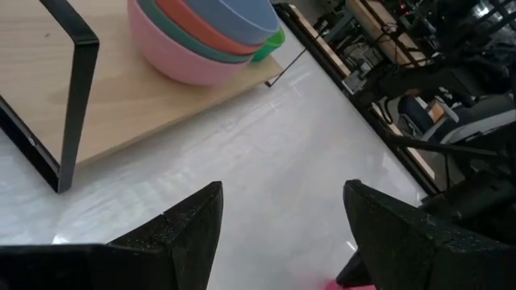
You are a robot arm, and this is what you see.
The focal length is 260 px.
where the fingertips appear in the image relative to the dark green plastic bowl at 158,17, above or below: Below.
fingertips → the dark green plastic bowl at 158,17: 20.7 centimetres.
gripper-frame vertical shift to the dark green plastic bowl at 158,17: Up: 8.5 centimetres.
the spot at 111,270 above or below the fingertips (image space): Below.
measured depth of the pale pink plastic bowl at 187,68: 27.1 centimetres.
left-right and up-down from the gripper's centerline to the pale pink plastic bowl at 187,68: Left: 8.7 centimetres, up: 4.0 centimetres.
